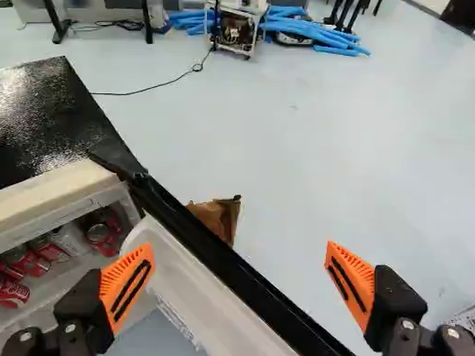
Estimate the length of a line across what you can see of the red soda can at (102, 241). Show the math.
Actual size ≈ 5.8 cm
Edge pixels: (96, 248), (112, 231)
Size in the image = √((112 - 96)² + (248 - 231)²) = 23 px
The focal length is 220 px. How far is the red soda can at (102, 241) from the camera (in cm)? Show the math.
Depth = focal length × actual size / size in the image = 220 × 5.8 / 23 = 55.5 cm
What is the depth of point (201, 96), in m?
1.91
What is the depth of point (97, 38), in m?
2.31
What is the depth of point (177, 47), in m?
2.42
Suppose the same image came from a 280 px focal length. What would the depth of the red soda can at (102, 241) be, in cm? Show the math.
Depth = focal length × actual size / size in the image = 280 × 5.8 / 23 = 70.6 cm
